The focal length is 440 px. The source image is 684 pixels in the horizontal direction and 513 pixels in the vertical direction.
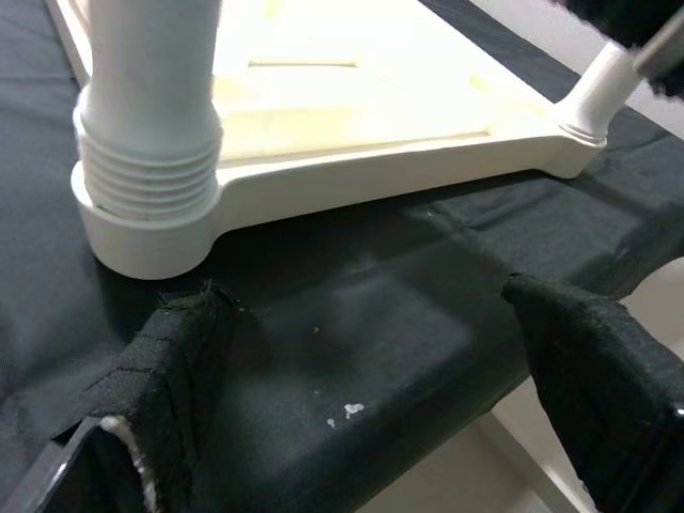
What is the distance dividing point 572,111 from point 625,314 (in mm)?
308

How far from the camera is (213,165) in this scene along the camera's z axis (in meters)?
0.148

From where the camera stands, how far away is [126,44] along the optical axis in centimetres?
10.8

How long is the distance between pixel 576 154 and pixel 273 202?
0.834 feet

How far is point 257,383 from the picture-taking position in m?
0.146

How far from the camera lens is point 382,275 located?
0.203 m

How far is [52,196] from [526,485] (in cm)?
96.3

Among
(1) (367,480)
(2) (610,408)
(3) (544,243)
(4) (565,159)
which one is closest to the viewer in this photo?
(2) (610,408)

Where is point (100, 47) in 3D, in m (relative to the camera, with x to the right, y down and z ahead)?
(-0.064, -0.054, 0.110)

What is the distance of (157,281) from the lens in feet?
0.531

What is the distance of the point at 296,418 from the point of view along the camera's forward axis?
142 millimetres

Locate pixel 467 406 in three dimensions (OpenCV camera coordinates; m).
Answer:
(0.050, 0.064, 0.186)

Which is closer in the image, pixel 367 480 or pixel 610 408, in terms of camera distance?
pixel 610 408

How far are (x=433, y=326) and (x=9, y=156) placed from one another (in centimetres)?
19.3

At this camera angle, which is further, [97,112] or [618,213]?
[618,213]

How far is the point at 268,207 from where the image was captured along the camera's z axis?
19.3 cm

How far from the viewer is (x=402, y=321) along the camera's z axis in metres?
0.186

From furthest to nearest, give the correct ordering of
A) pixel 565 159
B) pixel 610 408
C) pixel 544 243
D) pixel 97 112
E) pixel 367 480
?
pixel 565 159 > pixel 544 243 > pixel 367 480 > pixel 97 112 > pixel 610 408

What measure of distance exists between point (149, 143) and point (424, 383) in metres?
0.126

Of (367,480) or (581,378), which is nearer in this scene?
(581,378)

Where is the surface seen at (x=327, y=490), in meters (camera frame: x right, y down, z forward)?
(-0.007, 0.074, 0.137)

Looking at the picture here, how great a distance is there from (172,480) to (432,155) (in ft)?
0.677

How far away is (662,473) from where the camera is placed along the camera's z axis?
0.200ft
